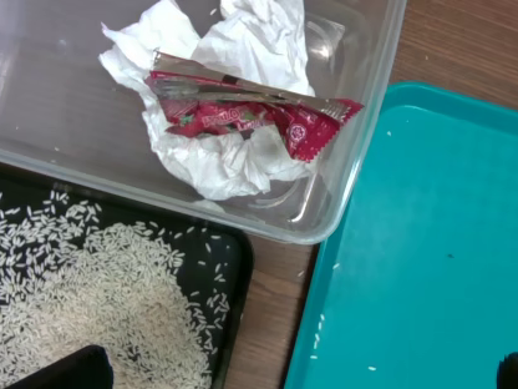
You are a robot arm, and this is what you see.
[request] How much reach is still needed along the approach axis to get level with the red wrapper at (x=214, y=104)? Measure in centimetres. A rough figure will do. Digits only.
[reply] 18
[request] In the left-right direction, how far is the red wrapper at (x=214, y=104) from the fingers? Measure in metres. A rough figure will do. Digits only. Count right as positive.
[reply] -0.06
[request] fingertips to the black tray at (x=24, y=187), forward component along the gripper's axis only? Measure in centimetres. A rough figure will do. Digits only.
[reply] 21
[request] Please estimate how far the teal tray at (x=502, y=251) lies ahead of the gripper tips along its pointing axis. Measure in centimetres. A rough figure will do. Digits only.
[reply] 22
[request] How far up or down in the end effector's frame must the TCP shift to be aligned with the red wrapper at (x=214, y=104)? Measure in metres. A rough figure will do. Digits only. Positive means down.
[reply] -0.03
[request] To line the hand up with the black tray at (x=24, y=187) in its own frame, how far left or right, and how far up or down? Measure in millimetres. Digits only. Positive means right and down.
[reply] -207, 32
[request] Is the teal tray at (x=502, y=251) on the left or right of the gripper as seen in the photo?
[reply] right
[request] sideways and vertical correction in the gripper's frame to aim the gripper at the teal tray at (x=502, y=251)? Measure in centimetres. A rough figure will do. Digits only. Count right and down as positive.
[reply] 16, 9
